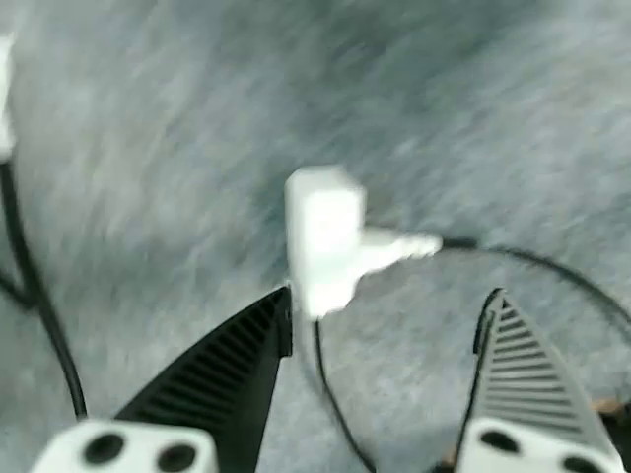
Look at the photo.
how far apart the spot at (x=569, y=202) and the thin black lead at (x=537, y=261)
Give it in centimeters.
2.8 cm
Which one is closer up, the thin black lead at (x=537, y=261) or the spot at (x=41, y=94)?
The spot at (x=41, y=94)
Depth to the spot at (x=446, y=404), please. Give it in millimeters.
231 mm
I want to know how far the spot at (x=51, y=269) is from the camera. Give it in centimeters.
19.7 cm
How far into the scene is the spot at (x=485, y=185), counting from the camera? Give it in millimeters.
178 mm
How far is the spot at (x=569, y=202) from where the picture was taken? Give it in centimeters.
18.0 cm
